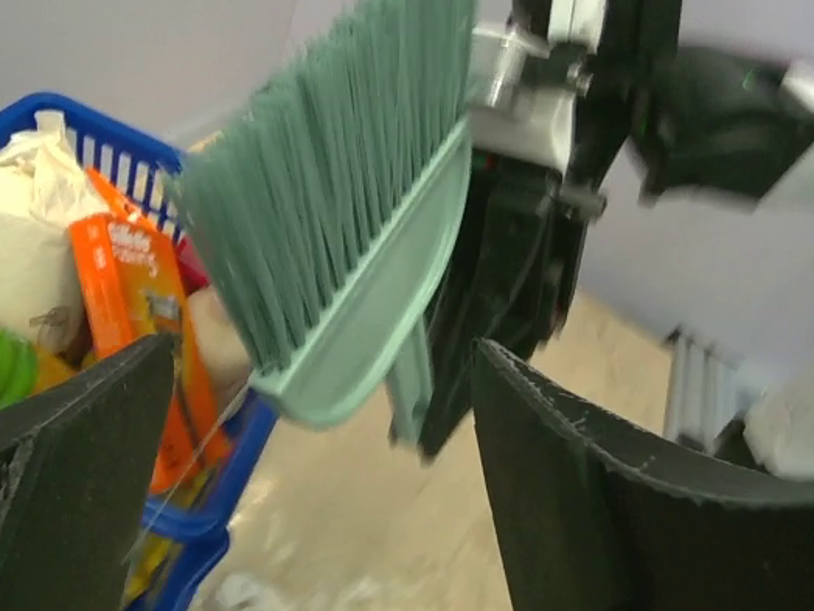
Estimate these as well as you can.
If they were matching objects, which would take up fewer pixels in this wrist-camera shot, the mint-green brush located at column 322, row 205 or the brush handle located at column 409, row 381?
the brush handle

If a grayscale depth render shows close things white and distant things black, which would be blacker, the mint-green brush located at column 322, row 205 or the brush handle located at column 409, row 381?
the brush handle

